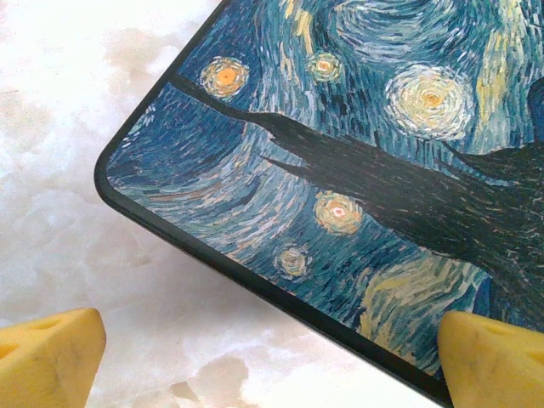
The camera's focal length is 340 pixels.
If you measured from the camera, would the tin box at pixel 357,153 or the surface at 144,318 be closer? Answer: the tin box at pixel 357,153
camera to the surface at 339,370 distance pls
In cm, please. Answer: 17.0 centimetres
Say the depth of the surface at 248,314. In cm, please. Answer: 17.8 centimetres
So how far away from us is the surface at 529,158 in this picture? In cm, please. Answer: 10.2 centimetres
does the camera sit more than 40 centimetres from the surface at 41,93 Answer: no
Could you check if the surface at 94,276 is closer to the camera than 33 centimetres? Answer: yes
